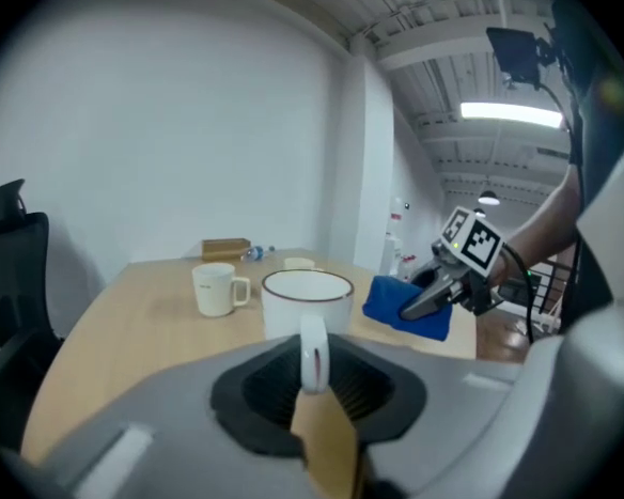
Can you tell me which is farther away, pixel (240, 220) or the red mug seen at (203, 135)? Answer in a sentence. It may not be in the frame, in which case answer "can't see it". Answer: can't see it
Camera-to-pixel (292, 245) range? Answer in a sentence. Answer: The estimated depth of pixel (292, 245) from the camera is 42 inches.
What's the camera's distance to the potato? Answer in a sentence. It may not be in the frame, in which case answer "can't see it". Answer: can't see it
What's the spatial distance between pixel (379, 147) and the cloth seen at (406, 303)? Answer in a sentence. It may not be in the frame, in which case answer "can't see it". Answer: The real-world distance between pixel (379, 147) and the cloth seen at (406, 303) is approximately 53 inches.
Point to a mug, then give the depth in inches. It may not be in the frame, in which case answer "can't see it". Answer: (307, 303), 4 inches
